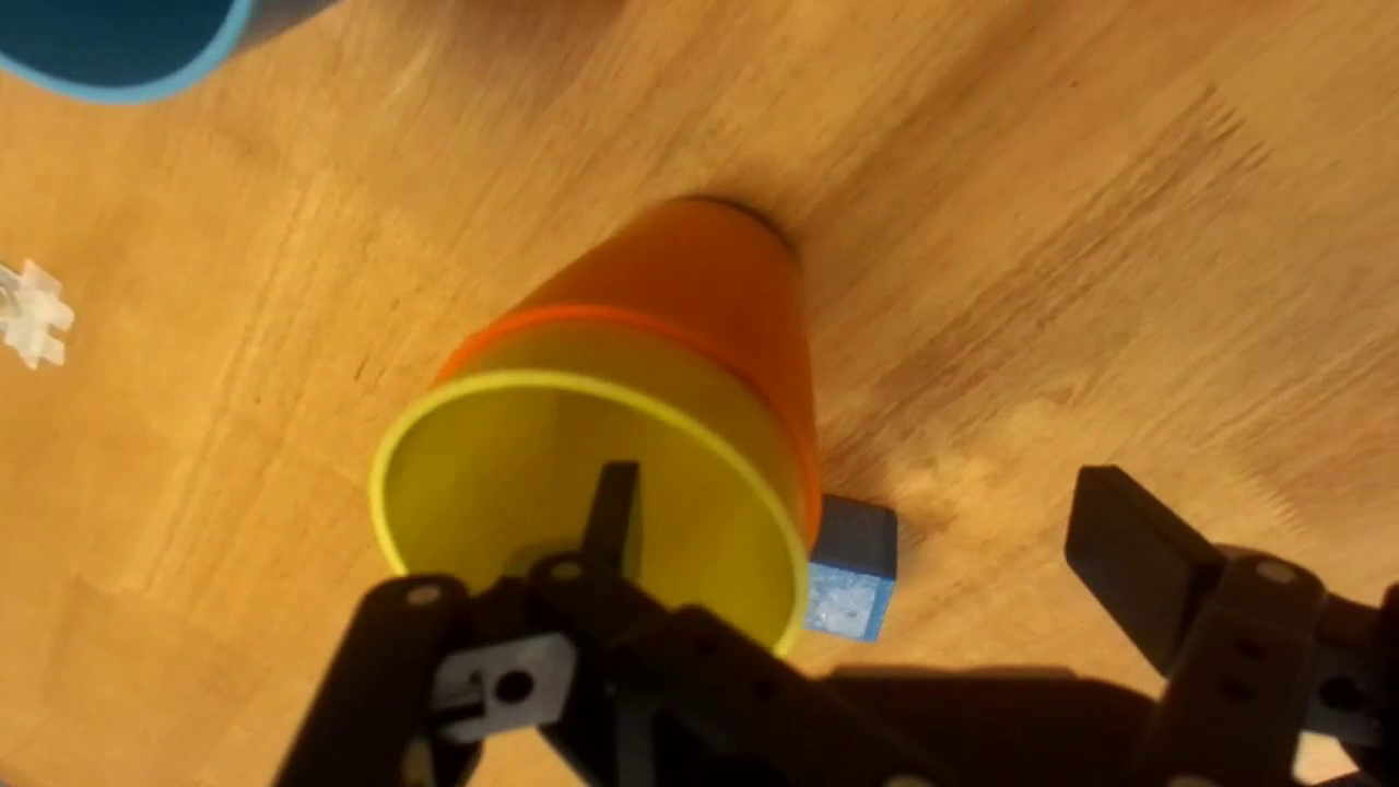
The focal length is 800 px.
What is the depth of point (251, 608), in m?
0.350
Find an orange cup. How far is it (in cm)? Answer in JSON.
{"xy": [700, 273], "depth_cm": 15.7}
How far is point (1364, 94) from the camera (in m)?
0.165
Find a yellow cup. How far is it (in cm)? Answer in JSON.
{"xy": [493, 470], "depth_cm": 18.1}
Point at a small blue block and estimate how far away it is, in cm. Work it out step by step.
Location: (853, 568)
Endpoints: (837, 636), (867, 504)
Apparent size = √((867 − 837)² + (636 − 504)²) = 135 px
True size ≈ 4.0 cm
Distance from the camera = focal length × true size ÷ apparent size = 800 × 4.0 ÷ 135 = 23.7 cm
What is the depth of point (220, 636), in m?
0.370
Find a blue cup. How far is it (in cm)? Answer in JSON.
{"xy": [109, 37], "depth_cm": 13.9}
